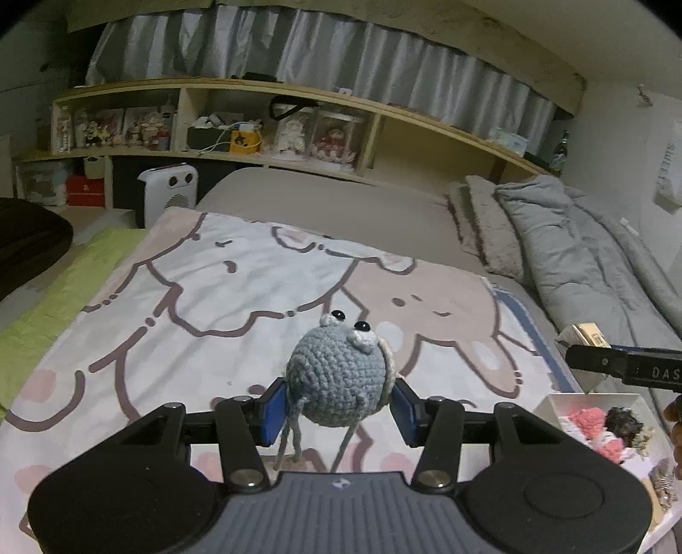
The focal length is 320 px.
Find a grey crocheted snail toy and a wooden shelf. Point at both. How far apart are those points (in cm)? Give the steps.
Grey crocheted snail toy: at (339, 375), depth ≈ 12.7 cm
Wooden shelf: at (308, 93), depth ≈ 87.5 cm
Gap in the image plane ≈ 75.9 cm
Depth gap = 87.5 - 12.7 = 74.8 cm
Distance = √(gap in the image plane² + depth gap²) = √(75.9² + 74.8²) = 106.6 cm
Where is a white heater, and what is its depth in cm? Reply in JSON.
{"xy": [169, 192], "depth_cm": 88.9}
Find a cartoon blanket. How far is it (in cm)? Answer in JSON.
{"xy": [205, 298], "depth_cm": 40.4}
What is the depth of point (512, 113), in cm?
112.5
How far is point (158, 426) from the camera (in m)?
0.08
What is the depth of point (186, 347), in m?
0.33
